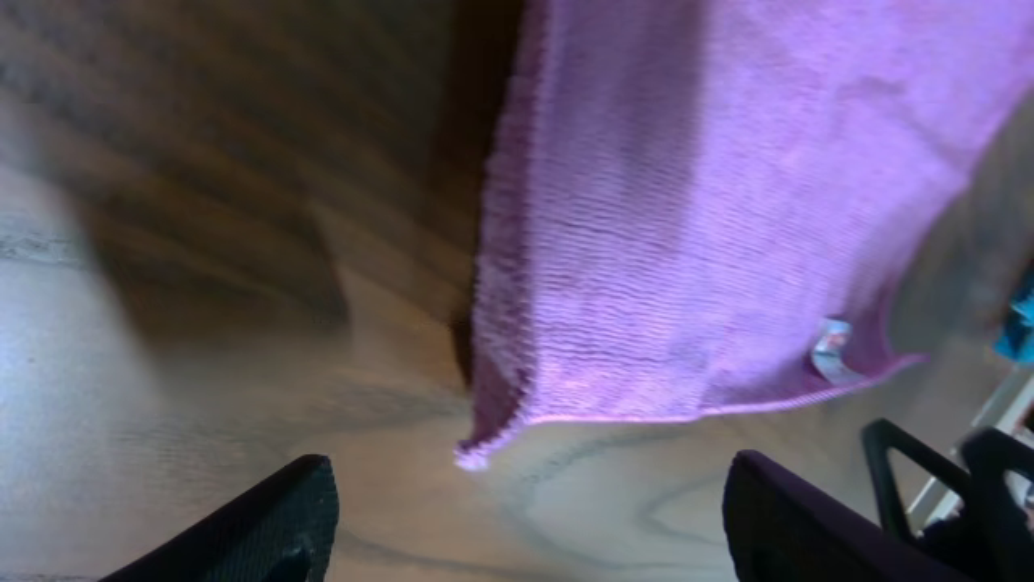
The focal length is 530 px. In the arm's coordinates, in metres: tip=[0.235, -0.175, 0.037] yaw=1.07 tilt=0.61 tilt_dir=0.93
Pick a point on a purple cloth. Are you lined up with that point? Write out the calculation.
Purple cloth: at (740, 138)
Where the gripper would land if it went straight down: (405, 343)
Error right in the image ≈ 0.115 m
Error up in the image ≈ 0.036 m
Image right, in the arm's axes = (cos(yaw), sin(yaw)) = (cos(1.07), sin(1.07)) = (0.480, 0.877)
Image up, in the arm's axes = (-sin(yaw), cos(yaw)) = (-0.877, 0.480)
Move = error right · image right + error up · image up = 0.115 · (0.480, 0.877) + 0.036 · (-0.877, 0.480) = (0.024, 0.118) m
Goal = tip + move = (0.235, -0.175) + (0.024, 0.118) = (0.259, -0.057) m
Length of the move = √(0.024² + 0.118²) = 0.120 m
Lined up (within 0.02 m)? 0.120 ≥ 0.02, so no
